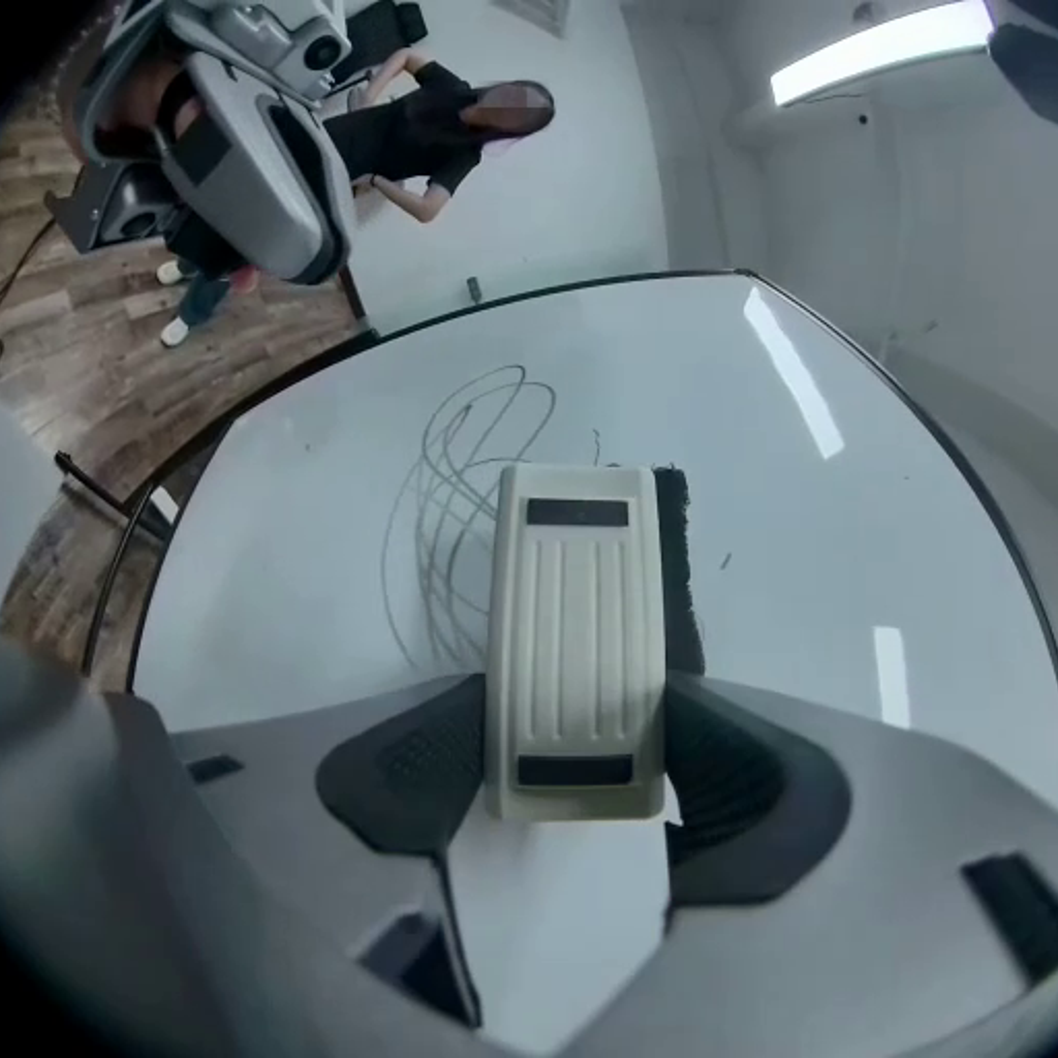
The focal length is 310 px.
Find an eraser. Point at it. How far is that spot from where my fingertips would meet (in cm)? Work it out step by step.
Where the fingertips would meet: at (555, 673), depth: about 10.7 cm
Eraser: at (575, 633), depth: about 8.8 cm
Forward = object depth - fingertip depth = 8.8 - 10.7 = -1.9 cm
Right of the fingertips: about 0.7 cm
Down from the fingertips: about -2.2 cm
Distance = sqrt(forward^2 + right^2 + down^2) = sqrt((-1.9)^2 + 0.7^2 + (-2.2)^2) = 3.0 cm
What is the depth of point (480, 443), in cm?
21.8
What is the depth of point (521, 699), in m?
0.082
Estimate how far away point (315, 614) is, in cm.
16.2
